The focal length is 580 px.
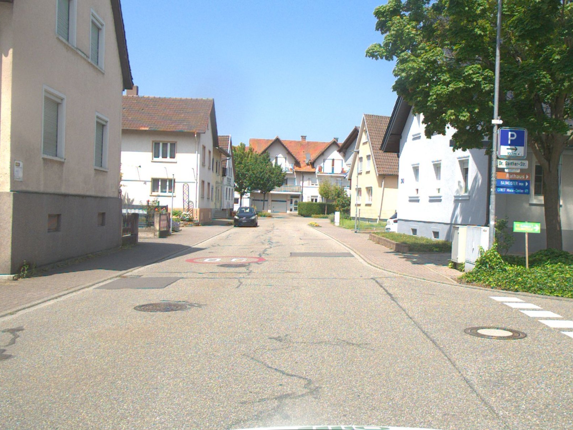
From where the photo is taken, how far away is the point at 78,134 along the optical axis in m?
15.3

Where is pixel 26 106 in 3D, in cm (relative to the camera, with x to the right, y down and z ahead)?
(-536, -213, 1218)

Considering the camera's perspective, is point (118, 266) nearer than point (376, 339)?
No

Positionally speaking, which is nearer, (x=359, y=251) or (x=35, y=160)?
(x=35, y=160)

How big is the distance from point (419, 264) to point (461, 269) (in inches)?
60.0

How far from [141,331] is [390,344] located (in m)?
3.04

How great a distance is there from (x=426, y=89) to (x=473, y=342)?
861 centimetres

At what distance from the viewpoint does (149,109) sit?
142 feet

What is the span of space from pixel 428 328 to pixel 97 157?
1278 cm

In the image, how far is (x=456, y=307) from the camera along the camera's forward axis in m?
8.98

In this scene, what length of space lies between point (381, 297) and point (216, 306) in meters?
2.96

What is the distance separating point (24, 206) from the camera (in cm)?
1195

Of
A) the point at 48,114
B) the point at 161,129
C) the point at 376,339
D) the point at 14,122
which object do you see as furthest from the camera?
the point at 161,129

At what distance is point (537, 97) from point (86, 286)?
1186 cm

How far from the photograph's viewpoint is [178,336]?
7.06 metres

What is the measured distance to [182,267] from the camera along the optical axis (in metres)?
15.4

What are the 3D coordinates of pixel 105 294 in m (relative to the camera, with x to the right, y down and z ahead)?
(-3.26, 1.35, 10.59)

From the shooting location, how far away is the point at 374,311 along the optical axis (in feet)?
28.1

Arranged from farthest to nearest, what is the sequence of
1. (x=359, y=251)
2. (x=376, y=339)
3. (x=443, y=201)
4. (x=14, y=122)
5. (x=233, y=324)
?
1. (x=443, y=201)
2. (x=359, y=251)
3. (x=14, y=122)
4. (x=233, y=324)
5. (x=376, y=339)

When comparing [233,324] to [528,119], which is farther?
[528,119]

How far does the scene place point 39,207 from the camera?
1280 centimetres

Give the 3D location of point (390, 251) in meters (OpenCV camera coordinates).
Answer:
(3.61, 1.21, 20.00)

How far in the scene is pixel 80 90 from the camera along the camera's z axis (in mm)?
15418
